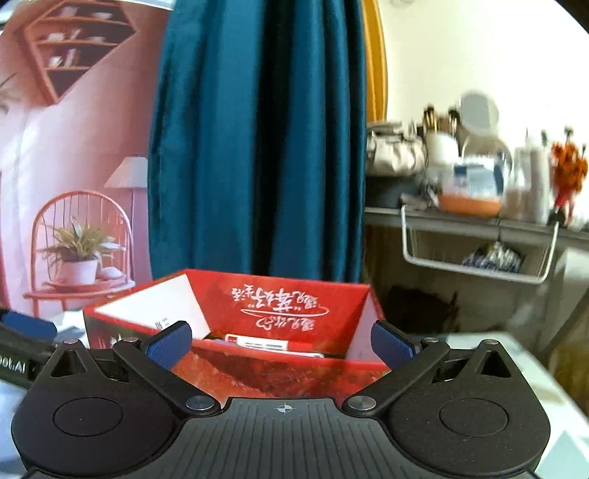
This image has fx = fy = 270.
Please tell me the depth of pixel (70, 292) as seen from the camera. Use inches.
30.2 inches
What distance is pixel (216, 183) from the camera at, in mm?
511 millimetres
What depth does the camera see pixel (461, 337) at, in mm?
463 millimetres
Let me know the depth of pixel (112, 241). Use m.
0.866 metres
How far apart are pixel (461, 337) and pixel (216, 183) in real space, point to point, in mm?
585 millimetres
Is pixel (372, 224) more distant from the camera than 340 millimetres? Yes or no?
yes
